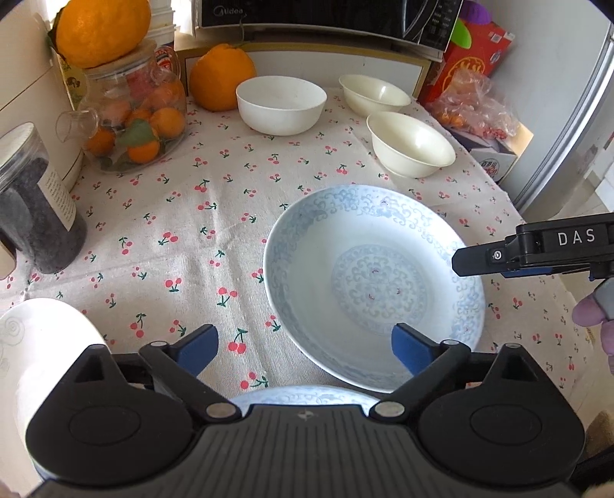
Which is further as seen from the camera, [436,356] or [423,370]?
[436,356]

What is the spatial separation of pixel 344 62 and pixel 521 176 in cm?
64.7

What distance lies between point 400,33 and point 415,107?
5.78 inches

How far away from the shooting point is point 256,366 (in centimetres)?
17.6

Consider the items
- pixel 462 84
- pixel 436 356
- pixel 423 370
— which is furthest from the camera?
pixel 462 84

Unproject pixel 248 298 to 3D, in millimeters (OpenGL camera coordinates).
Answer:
(-40, -28, -203)

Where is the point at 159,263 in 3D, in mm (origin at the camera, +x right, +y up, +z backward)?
(-115, -3, -206)

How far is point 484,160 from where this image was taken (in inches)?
24.05

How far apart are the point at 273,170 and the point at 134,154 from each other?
152 mm

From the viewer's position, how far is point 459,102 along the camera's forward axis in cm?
58.0

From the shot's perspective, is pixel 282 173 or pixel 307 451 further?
pixel 282 173

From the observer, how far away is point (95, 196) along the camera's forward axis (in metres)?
0.235

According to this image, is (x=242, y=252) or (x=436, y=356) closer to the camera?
(x=436, y=356)

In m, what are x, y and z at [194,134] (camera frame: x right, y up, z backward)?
(-0.132, 0.151, -0.301)

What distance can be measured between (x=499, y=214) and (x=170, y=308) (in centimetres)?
38.8

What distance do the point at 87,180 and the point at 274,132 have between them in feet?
0.751

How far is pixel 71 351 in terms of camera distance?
14.7cm

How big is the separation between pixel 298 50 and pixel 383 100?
0.167m

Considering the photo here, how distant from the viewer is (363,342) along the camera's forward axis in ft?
0.636

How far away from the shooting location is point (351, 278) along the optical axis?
0.219 m

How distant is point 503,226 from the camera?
0.981 feet

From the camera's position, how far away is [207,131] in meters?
0.306

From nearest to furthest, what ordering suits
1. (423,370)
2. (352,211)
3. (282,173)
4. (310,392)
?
(423,370) → (310,392) → (352,211) → (282,173)
